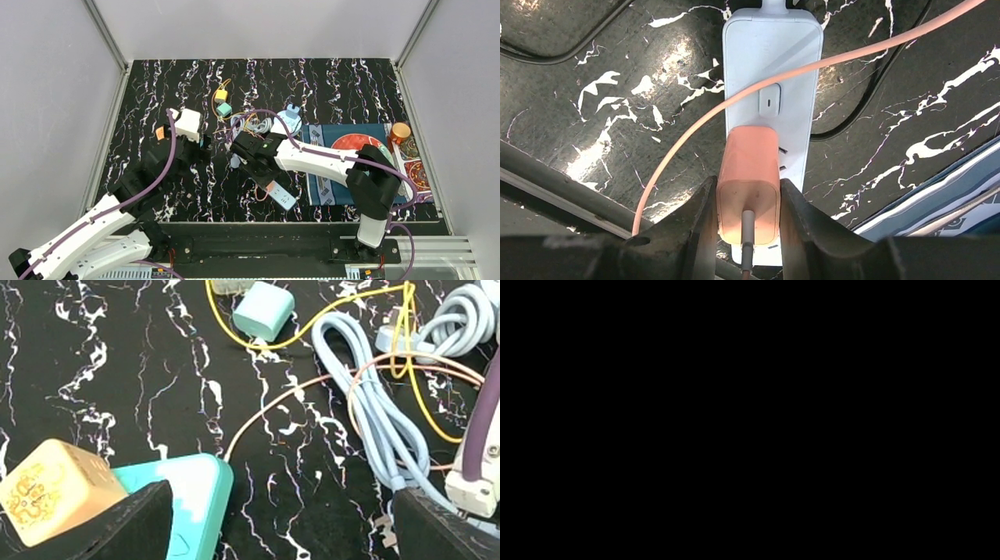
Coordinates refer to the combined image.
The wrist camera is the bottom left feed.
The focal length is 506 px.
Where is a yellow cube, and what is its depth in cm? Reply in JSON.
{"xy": [58, 492], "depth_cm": 32.3}
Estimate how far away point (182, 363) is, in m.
0.468
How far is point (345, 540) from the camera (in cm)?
38.6
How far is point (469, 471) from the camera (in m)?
0.195
